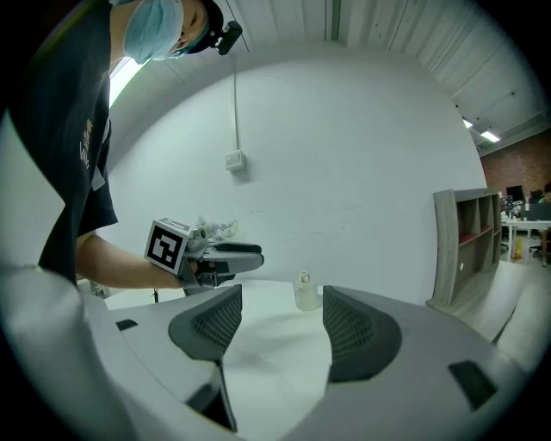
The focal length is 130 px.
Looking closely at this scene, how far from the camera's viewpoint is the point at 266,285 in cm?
55.6

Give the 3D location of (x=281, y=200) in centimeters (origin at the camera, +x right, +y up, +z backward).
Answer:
(1.7, 9.2, -61.4)

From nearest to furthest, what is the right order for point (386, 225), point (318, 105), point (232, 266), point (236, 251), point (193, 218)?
point (232, 266), point (236, 251), point (386, 225), point (318, 105), point (193, 218)

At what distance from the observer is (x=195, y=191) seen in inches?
28.46

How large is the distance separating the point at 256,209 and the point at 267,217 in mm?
66

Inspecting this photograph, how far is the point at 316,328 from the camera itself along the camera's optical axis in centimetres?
26.9

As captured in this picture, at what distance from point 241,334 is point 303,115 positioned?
0.964 metres

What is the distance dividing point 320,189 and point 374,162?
326 millimetres

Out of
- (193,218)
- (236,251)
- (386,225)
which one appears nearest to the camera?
(236,251)

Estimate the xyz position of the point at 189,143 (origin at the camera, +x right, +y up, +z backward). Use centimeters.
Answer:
(-63.0, 54.6, -75.1)

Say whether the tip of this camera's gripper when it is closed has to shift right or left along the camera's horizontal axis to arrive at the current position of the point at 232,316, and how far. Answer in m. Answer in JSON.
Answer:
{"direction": "left", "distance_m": 0.031}

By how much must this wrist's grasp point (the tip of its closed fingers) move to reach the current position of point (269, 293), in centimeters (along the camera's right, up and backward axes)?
(-2.4, -24.6, -37.8)

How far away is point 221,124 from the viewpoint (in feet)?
2.271

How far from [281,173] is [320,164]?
19.2 cm

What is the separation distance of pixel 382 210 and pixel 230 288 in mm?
695

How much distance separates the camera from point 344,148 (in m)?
0.556

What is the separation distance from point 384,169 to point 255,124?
736mm

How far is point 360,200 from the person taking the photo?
1.782 feet

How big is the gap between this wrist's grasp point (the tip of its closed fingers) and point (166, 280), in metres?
0.184

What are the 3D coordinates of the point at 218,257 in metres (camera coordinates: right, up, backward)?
(-0.094, -0.061, -0.191)

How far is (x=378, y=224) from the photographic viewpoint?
0.525 metres

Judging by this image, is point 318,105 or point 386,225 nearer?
point 386,225

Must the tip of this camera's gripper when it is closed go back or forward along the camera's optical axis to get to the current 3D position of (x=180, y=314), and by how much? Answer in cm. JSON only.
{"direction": "back", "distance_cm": 5.6}

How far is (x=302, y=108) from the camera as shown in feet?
1.939

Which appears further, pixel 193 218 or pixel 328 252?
pixel 193 218

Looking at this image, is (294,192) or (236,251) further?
(294,192)

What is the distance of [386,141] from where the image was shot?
0.515 m
